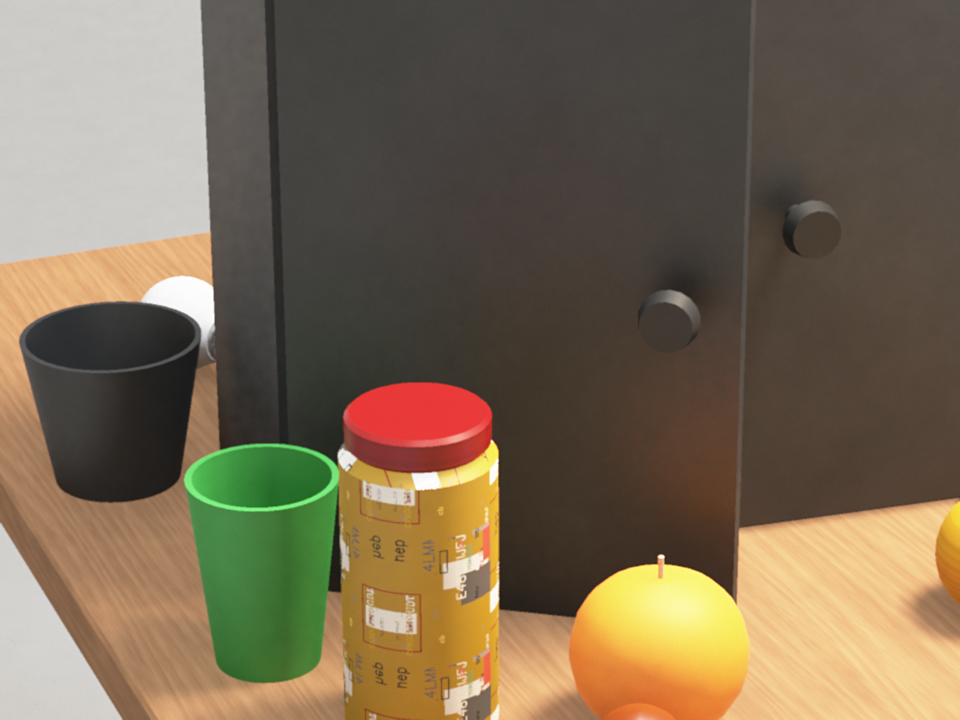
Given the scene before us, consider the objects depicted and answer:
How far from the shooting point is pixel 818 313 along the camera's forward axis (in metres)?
1.497

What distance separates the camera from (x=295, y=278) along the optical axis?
141.2 centimetres

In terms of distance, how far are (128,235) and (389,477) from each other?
2.534m

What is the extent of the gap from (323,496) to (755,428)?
25.1 centimetres

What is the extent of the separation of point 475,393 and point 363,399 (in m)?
0.111

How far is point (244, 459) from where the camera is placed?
1413 mm

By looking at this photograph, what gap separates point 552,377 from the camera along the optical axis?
1402 millimetres

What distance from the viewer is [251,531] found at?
135.8 cm

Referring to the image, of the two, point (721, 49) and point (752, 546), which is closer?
point (721, 49)

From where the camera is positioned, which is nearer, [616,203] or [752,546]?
[616,203]

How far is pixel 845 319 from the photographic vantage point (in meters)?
1.503

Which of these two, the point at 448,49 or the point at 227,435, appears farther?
the point at 227,435

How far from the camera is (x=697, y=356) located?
1382 mm

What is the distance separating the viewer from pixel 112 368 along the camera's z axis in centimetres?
161.2

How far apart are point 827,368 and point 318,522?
11.25 inches

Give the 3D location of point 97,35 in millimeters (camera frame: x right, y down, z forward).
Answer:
(-554, -470, 4507)

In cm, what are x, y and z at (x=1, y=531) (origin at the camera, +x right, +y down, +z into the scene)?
(-46.9, 16.8, 305.3)
